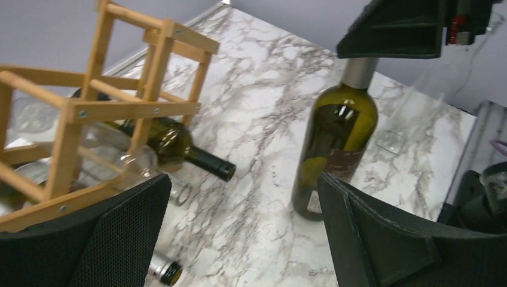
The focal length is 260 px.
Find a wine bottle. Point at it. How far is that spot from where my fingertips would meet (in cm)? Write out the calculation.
Where the fingertips would meet: at (243, 179), depth ≈ 14.9 cm
Wine bottle: at (344, 116), depth ≈ 26.4 cm
Forward = object depth - fingertip depth = 26.4 - 14.9 = 11.5 cm
Right of the fingertips ≈ 9.7 cm
Down from the fingertips ≈ -4.9 cm
Total distance = sqrt(forward^2 + right^2 + down^2) = sqrt(11.5^2 + 9.7^2 + (-4.9)^2) = 15.8 cm
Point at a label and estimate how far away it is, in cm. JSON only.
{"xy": [344, 159], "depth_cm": 29.0}
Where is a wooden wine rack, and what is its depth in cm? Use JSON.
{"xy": [170, 38], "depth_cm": 31.9}
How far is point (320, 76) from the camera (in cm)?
61.2
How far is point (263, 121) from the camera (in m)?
0.53
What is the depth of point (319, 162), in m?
0.30
